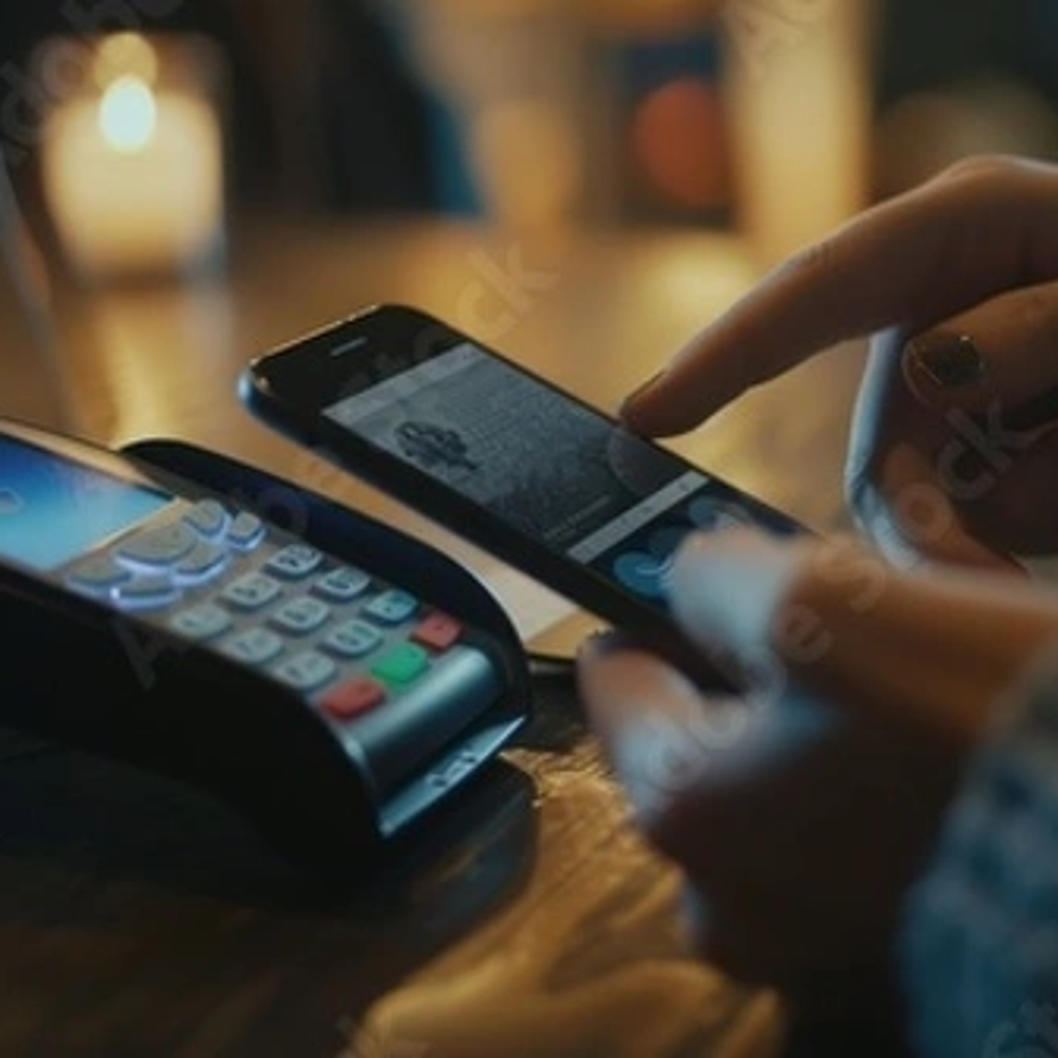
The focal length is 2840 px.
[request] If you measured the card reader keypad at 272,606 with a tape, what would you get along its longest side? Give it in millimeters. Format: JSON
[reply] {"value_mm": 75}
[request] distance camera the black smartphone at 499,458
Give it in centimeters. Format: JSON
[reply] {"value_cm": 59.6}
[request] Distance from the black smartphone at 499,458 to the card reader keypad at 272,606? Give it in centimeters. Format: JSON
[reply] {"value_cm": 5.9}
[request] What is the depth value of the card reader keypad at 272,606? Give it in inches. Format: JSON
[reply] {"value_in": 22.3}
